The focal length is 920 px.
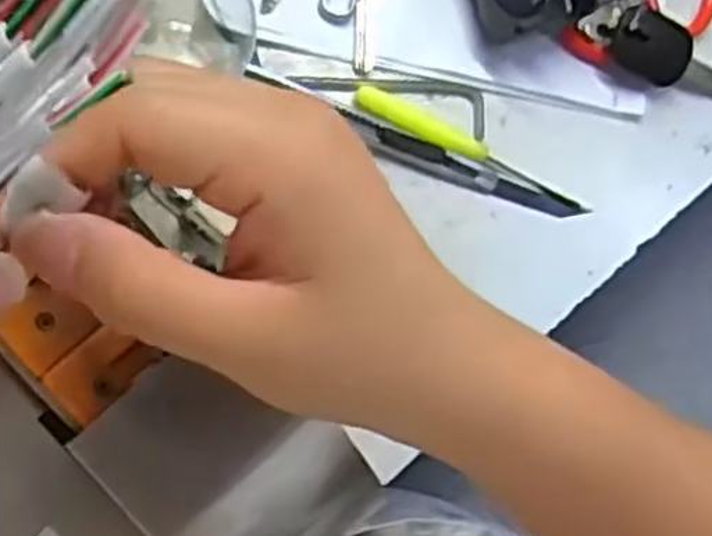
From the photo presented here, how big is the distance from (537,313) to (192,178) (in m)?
0.270

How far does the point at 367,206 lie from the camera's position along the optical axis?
200 millimetres

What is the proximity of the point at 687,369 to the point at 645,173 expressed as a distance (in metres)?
0.171

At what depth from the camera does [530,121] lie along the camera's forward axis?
441mm

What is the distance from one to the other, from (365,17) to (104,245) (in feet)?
0.853

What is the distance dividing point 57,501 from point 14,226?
0.241 m

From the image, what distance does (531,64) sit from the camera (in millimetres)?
442

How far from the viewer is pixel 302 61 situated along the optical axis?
418mm

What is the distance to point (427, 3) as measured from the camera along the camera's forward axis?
43.4 cm

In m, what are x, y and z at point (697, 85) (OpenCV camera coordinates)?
(0.157, -0.083, 0.455)

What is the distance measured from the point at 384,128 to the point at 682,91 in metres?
0.146

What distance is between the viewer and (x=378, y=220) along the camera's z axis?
0.202 metres

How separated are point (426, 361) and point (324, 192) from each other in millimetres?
50

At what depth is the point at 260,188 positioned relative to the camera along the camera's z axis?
19.2 centimetres

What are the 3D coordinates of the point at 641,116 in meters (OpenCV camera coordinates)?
(0.131, -0.069, 0.452)

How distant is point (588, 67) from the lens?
0.446 m

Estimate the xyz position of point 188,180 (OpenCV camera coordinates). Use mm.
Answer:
(-36, -18, 194)

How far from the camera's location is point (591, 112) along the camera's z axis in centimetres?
44.6
